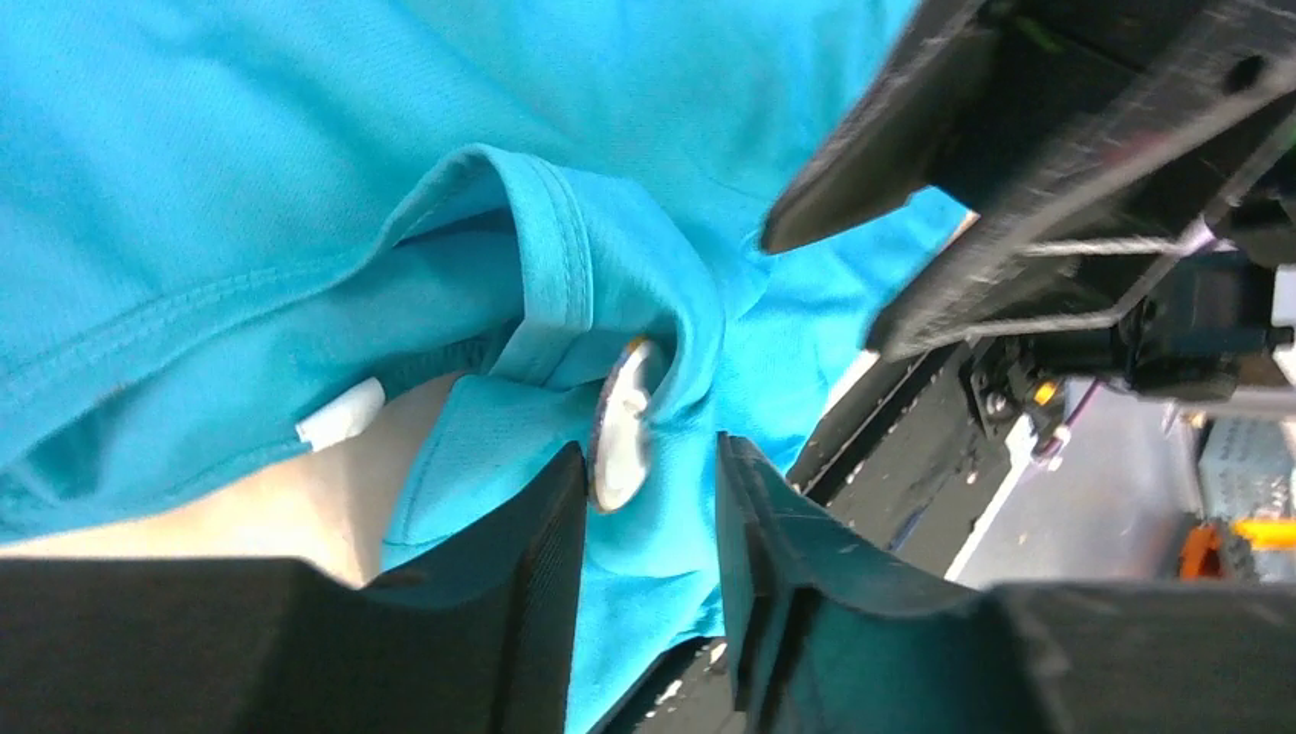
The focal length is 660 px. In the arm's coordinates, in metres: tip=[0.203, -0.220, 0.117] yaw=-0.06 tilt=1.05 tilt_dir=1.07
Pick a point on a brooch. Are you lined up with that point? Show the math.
Brooch: at (622, 444)
Where the gripper would land if it went straight down: (634, 449)
Error right in the image: about -0.006 m
Error up in the image: about 0.002 m
Image right, in the arm's axes = (cos(yaw), sin(yaw)) = (cos(-0.06), sin(-0.06)) = (0.998, -0.060)
Image up, in the arm's axes = (-sin(yaw), cos(yaw)) = (0.060, 0.998)
Move = error right * image right + error up * image up = -0.006 * (0.998, -0.060) + 0.002 * (0.060, 0.998) = (-0.006, 0.002) m
Target = tip + move = (0.203, -0.220) + (-0.006, 0.002) = (0.197, -0.218) m
Length of the move = sqrt((-0.006)^2 + 0.002^2) = 0.006 m
Lined up (within 0.02 m)? 0.006 < 0.02, so yes
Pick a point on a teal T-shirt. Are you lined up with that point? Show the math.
Teal T-shirt: at (231, 184)
Where the gripper would land if it went straight down: (634, 449)
Error right in the image: about -0.078 m
Error up in the image: about 0.065 m
Image right, in the arm's axes = (cos(yaw), sin(yaw)) = (cos(-0.06), sin(-0.06)) = (0.998, -0.060)
Image up, in the arm's axes = (-sin(yaw), cos(yaw)) = (0.060, 0.998)
Move = error right * image right + error up * image up = -0.078 * (0.998, -0.060) + 0.065 * (0.060, 0.998) = (-0.074, 0.070) m
Target = tip + move = (0.203, -0.220) + (-0.074, 0.070) = (0.129, -0.150) m
Length of the move = sqrt((-0.074)^2 + 0.070^2) = 0.102 m
Lined up (within 0.02 m)? 0.102 >= 0.02, so no
